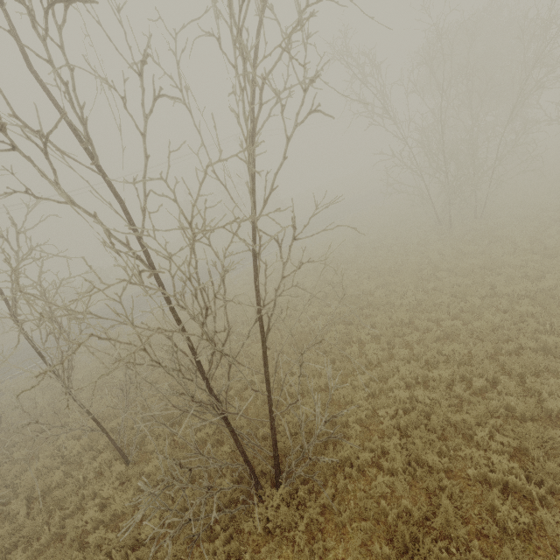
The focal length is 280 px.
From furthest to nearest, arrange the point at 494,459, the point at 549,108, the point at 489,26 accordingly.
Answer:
1. the point at 549,108
2. the point at 489,26
3. the point at 494,459

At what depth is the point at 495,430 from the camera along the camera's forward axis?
677 centimetres

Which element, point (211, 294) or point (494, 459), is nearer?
point (494, 459)

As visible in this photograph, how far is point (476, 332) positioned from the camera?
30.3 feet

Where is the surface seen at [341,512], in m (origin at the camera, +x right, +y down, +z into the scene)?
(1.32, 4.99, 6.01)

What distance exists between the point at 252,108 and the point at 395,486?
8325 millimetres

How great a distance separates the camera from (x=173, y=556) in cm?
622

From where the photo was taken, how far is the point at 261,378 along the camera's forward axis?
34.8 ft

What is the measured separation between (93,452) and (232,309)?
9.63m

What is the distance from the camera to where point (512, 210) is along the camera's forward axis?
60.5ft

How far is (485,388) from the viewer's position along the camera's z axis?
775 cm

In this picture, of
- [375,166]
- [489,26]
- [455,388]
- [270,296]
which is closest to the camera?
[455,388]

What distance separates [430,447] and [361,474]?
1.75m

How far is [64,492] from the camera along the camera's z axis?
26.4ft

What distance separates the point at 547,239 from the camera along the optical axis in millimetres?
13008

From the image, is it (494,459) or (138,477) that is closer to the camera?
(494,459)

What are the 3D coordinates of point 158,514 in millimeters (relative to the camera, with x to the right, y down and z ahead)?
(-2957, 5733, 6832)

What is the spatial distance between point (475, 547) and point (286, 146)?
7.83m

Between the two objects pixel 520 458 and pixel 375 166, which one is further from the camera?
pixel 375 166

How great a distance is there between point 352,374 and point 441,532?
15.2 ft

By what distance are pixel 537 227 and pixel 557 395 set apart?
461 inches
